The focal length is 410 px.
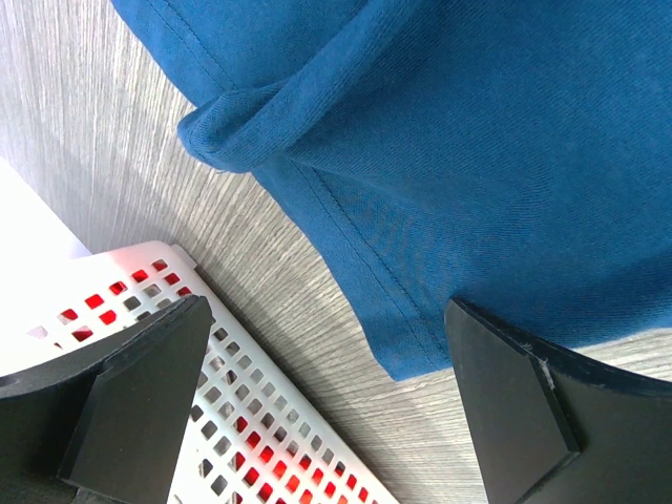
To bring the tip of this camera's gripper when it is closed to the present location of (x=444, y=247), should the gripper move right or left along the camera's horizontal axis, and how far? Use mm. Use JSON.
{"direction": "right", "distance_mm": 38}

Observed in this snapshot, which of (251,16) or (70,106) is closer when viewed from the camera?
(251,16)

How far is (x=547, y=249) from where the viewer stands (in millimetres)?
115

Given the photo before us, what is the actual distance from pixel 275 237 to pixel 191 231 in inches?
2.75

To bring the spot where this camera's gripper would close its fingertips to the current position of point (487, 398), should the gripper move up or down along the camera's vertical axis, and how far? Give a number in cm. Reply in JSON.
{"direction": "down", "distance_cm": 2.1}

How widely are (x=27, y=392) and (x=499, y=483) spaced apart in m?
0.104

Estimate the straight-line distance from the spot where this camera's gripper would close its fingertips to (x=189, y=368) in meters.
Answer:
0.051

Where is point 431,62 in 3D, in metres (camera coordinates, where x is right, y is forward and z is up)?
(0.023, 0.102, 0.048)

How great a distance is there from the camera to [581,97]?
0.091 meters

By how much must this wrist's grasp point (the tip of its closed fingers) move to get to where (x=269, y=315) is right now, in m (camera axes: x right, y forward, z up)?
(-0.036, 0.091, -0.017)

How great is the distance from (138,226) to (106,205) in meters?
0.034

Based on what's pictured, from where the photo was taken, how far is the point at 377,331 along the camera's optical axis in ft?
0.579

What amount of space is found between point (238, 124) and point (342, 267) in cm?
7.2

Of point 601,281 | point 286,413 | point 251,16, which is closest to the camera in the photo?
point 601,281

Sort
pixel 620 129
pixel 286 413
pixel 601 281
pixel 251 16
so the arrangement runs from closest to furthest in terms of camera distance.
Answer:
pixel 620 129 → pixel 601 281 → pixel 251 16 → pixel 286 413

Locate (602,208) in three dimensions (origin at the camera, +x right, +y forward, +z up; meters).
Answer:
(0.066, 0.101, 0.011)

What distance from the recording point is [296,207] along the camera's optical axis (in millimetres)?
168

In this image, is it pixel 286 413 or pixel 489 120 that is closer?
pixel 489 120

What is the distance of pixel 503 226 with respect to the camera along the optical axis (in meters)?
0.118

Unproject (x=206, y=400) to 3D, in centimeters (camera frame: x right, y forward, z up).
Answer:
(-6.6, 20.8, -7.4)

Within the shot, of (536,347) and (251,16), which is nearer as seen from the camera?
(536,347)

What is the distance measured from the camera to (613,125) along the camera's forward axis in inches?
3.57

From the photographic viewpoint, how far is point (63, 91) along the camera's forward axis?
23.2 centimetres

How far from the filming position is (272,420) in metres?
0.226

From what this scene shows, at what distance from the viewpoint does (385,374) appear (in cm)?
20.5

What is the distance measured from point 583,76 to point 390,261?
8.4 centimetres

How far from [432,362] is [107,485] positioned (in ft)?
0.395
